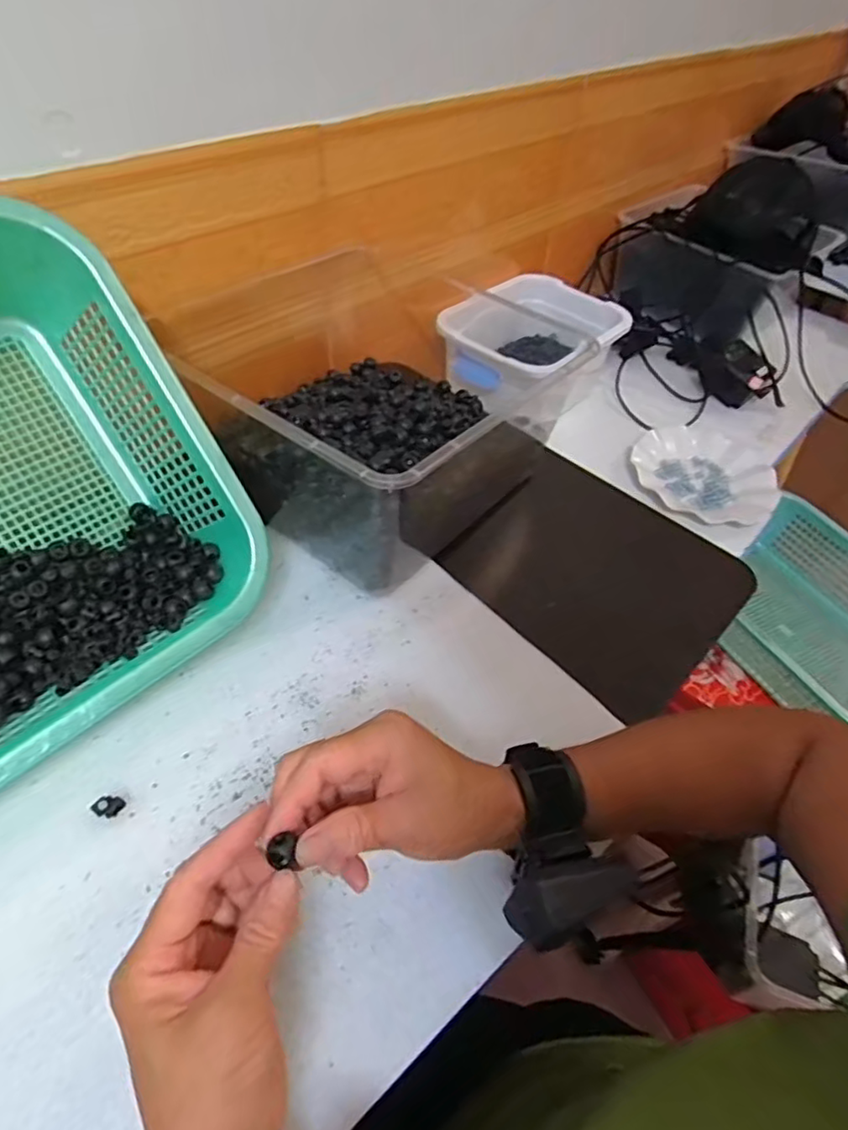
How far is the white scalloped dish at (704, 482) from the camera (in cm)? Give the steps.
Endpoints: (631, 448), (776, 503)
True size ≈ 20.5 cm
Size in pixels = √((776 − 631)² + (503 − 448)²) = 155 px
Focal length ≈ 620 px
Depth = focal length × true size / size in pixels = 620 × 20.5 / 155 = 82.0 cm
